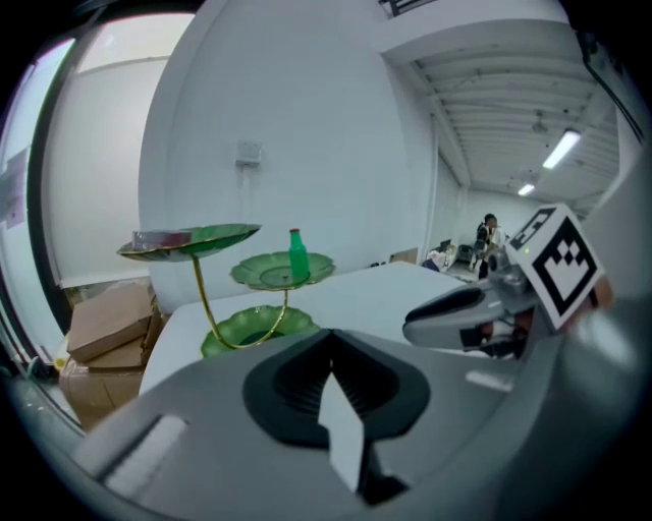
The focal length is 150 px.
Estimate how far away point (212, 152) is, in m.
0.382
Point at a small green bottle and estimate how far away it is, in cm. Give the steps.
Position in the image: (300, 269)
Edges: (295, 229), (301, 281)
Apparent size = sqrt((301 - 295)^2 + (281 - 229)^2) = 52 px
True size: about 10.3 cm
Depth = focal length * true size / apparent size = 150 * 10.3 / 52 = 29.7 cm
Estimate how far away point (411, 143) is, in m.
1.087
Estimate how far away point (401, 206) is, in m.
1.165
